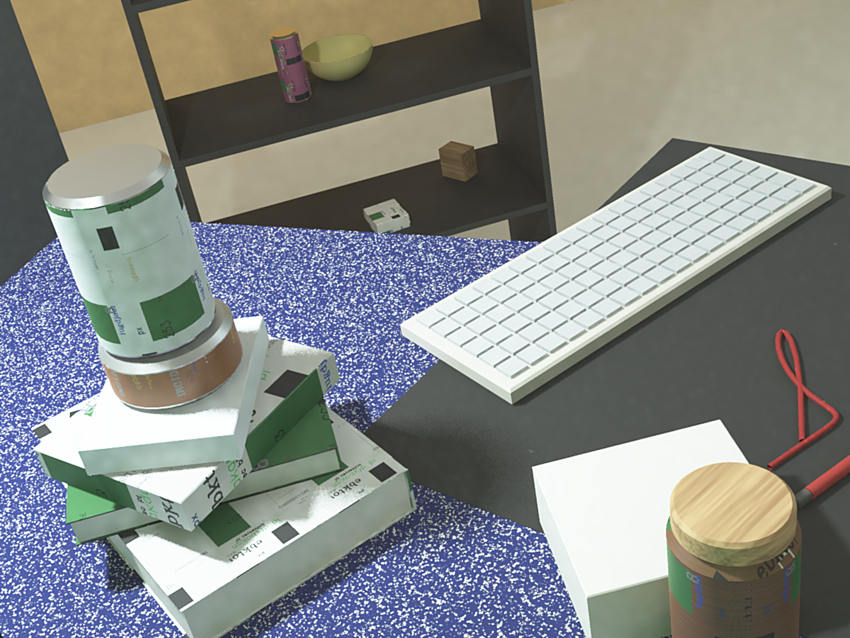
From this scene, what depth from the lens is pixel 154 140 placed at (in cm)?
365.6

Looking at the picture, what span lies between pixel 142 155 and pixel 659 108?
2780mm

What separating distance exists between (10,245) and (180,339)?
0.473m

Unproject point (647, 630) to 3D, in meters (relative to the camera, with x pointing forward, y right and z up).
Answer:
(0.629, 0.120, -0.168)

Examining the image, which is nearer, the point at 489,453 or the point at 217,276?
the point at 489,453

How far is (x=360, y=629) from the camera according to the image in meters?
0.674

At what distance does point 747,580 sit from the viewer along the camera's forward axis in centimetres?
52.4

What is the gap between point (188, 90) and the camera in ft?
12.713

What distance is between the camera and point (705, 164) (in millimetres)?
1025

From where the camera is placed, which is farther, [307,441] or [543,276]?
[543,276]

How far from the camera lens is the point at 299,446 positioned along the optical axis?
0.734 meters

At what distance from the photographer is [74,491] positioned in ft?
2.403

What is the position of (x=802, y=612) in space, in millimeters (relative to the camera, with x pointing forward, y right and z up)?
(634, 206, -160)

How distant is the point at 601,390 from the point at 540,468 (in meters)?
0.142

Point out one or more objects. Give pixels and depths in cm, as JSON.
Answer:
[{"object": "can", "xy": [131, 249], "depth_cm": 65.3}, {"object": "jar", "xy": [733, 554], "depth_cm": 51.9}]

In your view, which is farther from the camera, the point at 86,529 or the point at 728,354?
the point at 728,354

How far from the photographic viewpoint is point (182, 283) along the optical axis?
0.681m

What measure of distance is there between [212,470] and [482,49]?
1.721 m
